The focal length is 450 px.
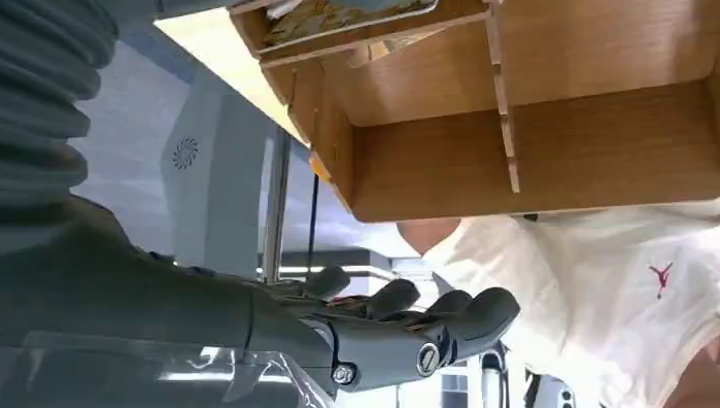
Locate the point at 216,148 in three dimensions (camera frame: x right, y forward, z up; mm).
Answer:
(-382, 1211, 148)

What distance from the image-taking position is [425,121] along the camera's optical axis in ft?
0.88

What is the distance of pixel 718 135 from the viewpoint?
205 millimetres

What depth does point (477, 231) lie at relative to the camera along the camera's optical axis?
0.65m

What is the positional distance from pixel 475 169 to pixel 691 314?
25.16 inches

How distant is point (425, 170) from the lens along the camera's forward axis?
258 mm

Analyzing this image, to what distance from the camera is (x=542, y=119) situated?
0.24 m

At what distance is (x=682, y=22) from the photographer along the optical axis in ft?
0.63

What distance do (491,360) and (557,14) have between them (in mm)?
1928

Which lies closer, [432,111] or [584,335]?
[432,111]

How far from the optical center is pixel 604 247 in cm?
66.6

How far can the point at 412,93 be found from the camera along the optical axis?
253 mm

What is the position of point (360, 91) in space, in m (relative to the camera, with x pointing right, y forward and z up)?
(0.000, 0.257, 0.065)

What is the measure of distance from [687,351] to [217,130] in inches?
44.59

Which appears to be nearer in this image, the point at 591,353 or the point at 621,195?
the point at 621,195

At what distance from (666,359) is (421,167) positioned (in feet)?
2.06

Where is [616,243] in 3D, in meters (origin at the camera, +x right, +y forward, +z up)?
(0.394, 0.662, -0.061)

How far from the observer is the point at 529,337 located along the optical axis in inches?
26.06

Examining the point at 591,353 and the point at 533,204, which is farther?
the point at 591,353

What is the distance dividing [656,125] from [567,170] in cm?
4.9

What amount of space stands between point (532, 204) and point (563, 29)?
87 mm
